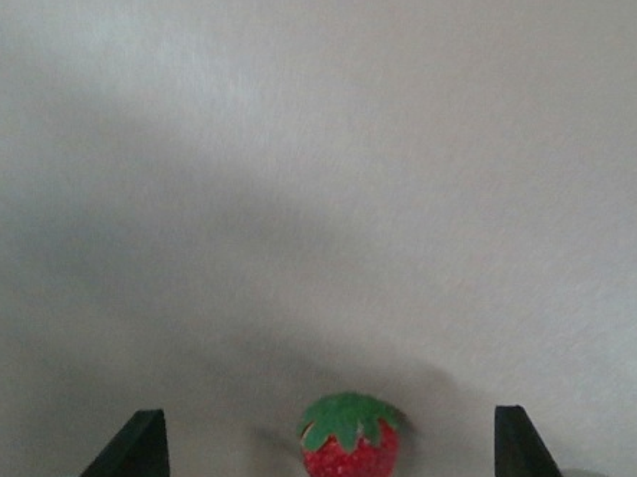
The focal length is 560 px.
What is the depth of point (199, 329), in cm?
19.7
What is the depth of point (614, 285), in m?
0.188
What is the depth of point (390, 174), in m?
0.199
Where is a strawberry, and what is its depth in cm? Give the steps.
Location: (347, 431)
Opposite edges: (299, 424), (392, 466)
Size in pixels = √((392 - 299)² + (466 - 424)²) = 102 px
Actual size ≈ 3.2 cm
Depth = focal length · actual size / size in pixels = 560 · 3.2 / 102 = 17.6 cm
